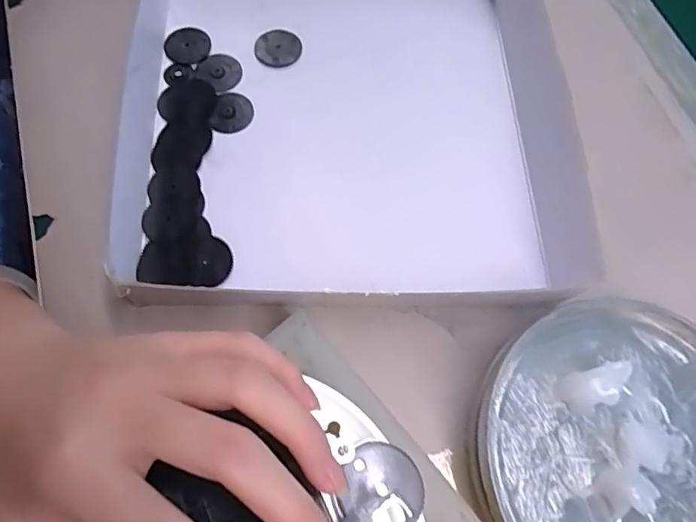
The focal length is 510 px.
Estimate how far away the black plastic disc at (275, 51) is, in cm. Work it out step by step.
Edge pixels: (253, 48), (302, 48)
Physical span ~ 2.9 cm
Span in the image = 302 - 253 = 49 px
Distance from the camera = focal length * physical span / span in the image = 510 * 2.9 / 49 = 30.2 cm
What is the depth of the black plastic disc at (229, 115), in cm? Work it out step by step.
Edge pixels: (212, 115), (254, 115)
Physical span ~ 2.3 cm
Span in the image = 254 - 212 = 42 px
Distance from the camera = focal length * physical span / span in the image = 510 * 2.3 / 42 = 27.9 cm
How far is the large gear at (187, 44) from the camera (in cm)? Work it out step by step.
Edge pixels: (163, 46), (211, 46)
Physical span ~ 2.8 cm
Span in the image = 211 - 163 = 48 px
Distance from the camera = focal length * physical span / span in the image = 510 * 2.8 / 48 = 29.8 cm
